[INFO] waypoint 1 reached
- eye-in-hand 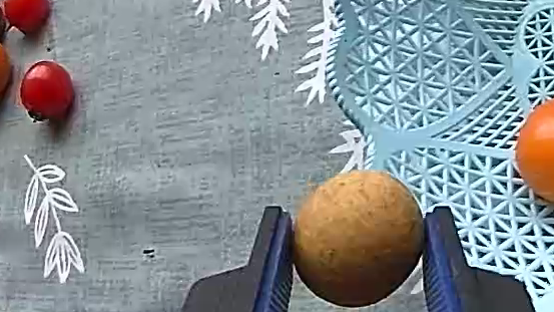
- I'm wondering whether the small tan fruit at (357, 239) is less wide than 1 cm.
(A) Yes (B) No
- B
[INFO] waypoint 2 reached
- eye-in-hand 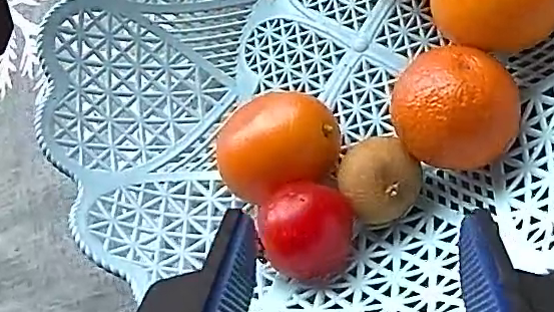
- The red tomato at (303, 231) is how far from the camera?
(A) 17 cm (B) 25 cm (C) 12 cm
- A
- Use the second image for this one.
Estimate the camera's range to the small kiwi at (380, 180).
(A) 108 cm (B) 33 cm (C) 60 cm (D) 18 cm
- D
